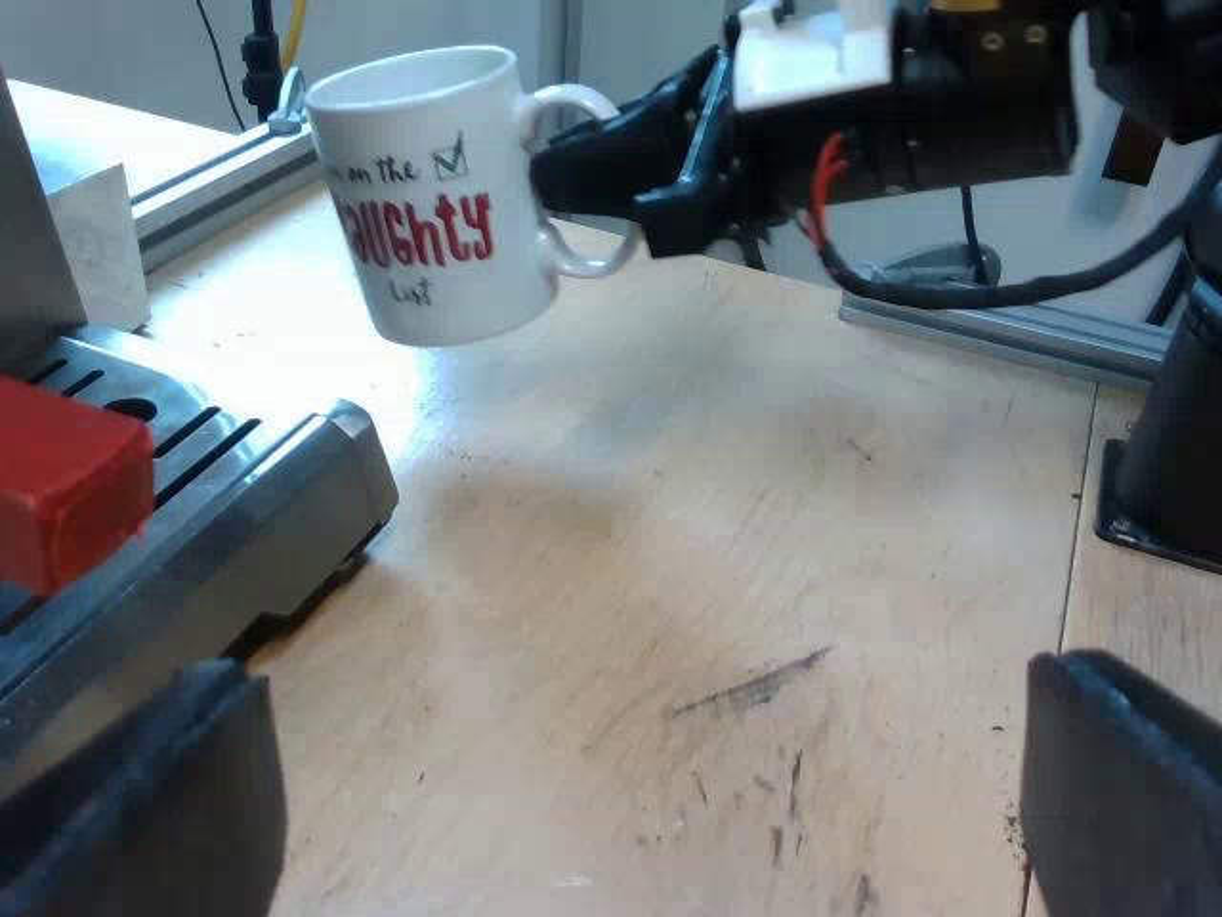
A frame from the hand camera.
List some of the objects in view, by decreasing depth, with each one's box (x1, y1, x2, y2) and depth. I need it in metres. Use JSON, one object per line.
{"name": "silver espresso machine", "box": [0, 73, 397, 799], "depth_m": 0.359}
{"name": "red block", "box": [0, 376, 155, 596], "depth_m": 0.142}

